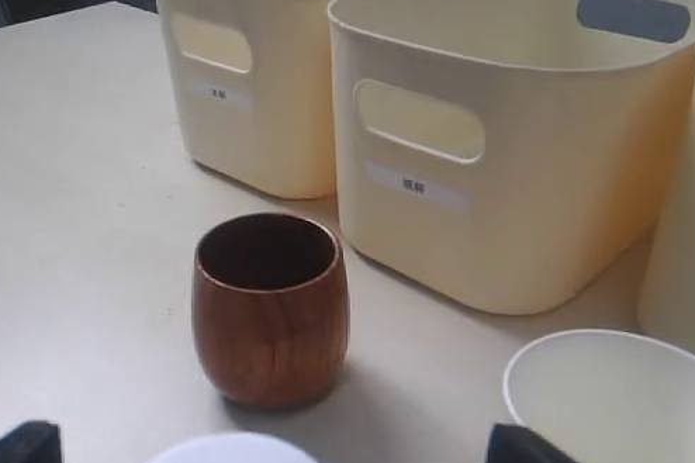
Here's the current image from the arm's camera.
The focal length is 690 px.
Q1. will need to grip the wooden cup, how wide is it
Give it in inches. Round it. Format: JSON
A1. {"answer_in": 3}

